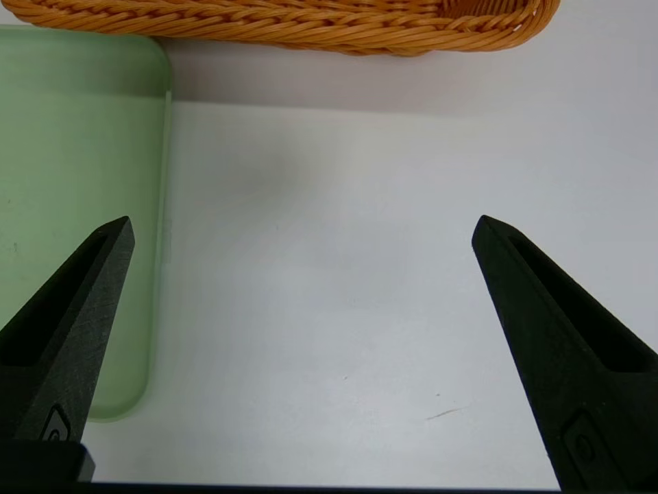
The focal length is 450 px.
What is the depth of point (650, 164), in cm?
29.8
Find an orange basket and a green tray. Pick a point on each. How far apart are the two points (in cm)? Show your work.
Orange basket: at (407, 28), depth ~ 21.9 cm
Green tray: at (42, 163), depth ~ 31.7 cm
Offset in the image plane ~ 23.5 cm
Depth offset = 31.7 - 21.9 = 9.8 cm
Straight-line distance = sqrt(offset in the image plane**2 + depth offset**2) = sqrt(23.5**2 + 9.8**2) = 25.5 cm
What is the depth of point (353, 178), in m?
0.31
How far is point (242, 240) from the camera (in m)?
0.31
